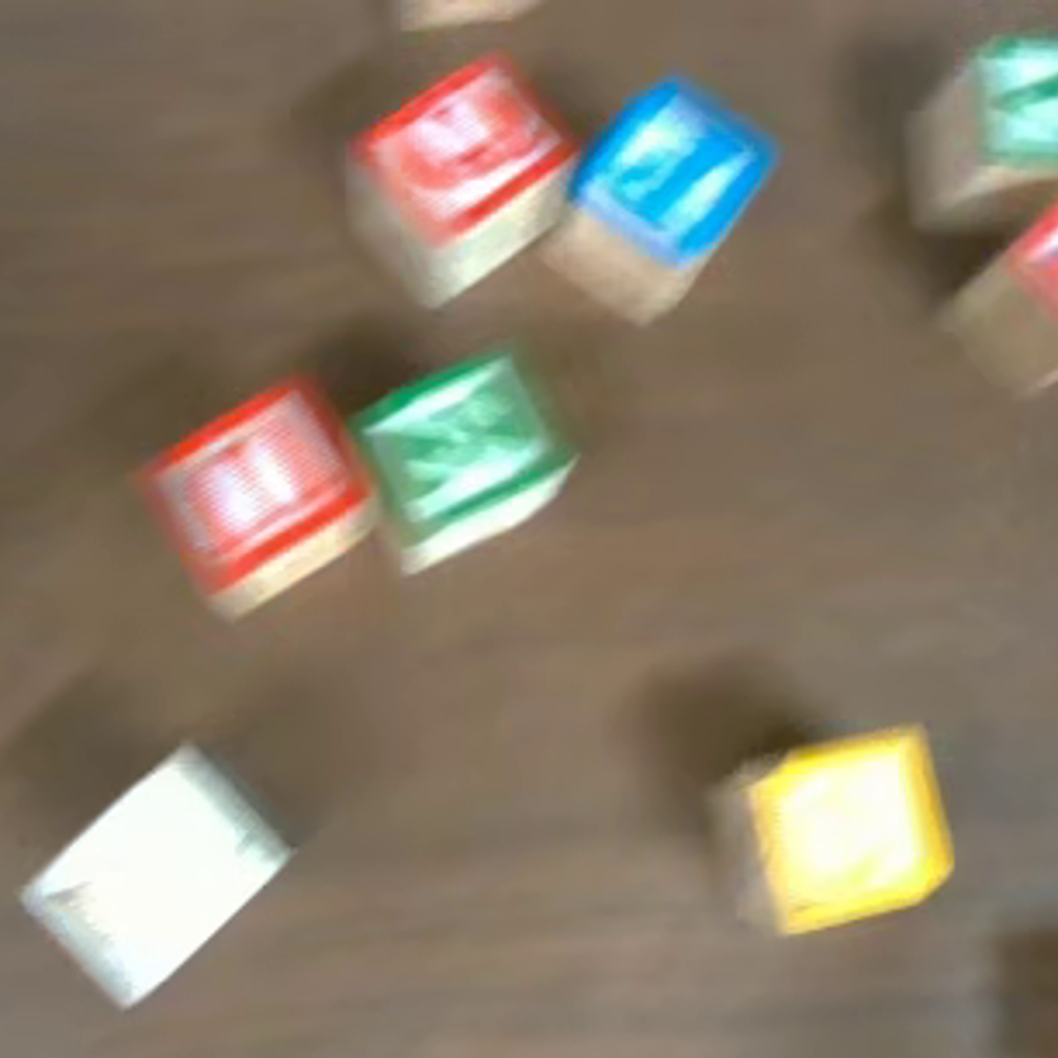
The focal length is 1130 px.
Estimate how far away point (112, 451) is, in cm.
25.3
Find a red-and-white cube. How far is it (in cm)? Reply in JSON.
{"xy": [261, 496], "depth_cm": 22.5}
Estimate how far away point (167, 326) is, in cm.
25.9
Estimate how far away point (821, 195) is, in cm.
28.1
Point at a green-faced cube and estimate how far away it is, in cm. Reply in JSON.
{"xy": [468, 454], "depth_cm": 23.1}
